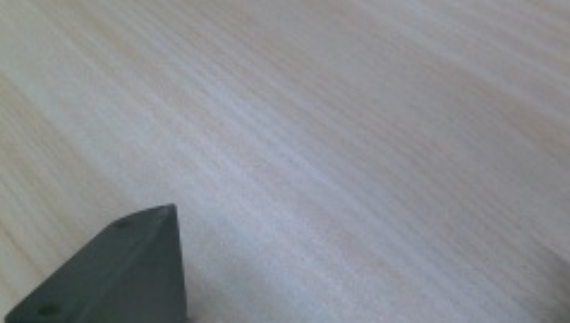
Would you say the point at column 130, row 49 or the point at column 401, row 142 is farther from the camera?
Answer: the point at column 130, row 49
Guess how far the point at column 513, row 130 is from the lens.
Answer: 121 millimeters
From the camera, how far is the point at column 362, row 245?
Answer: 109 millimeters
What is the distance between the camera and the point at column 377, row 187?
Answer: 116 millimeters
What's the depth to the point at column 305, row 159?
Answer: 122 millimeters
If I'm looking through this camera, how far away is the point at column 223, row 204?
Answer: 117 millimeters
